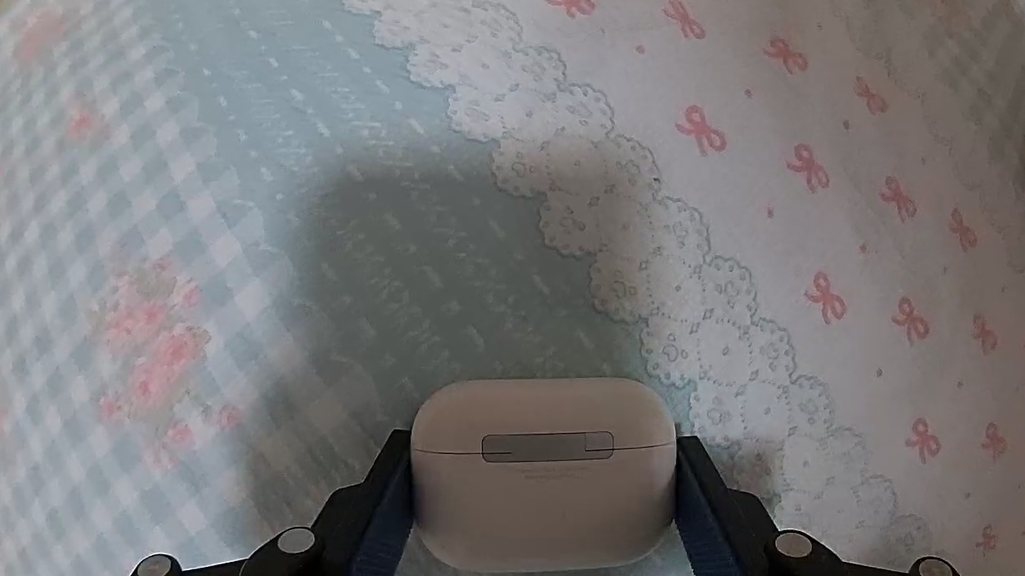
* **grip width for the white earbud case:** 2 in.
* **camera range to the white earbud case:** 3 in.
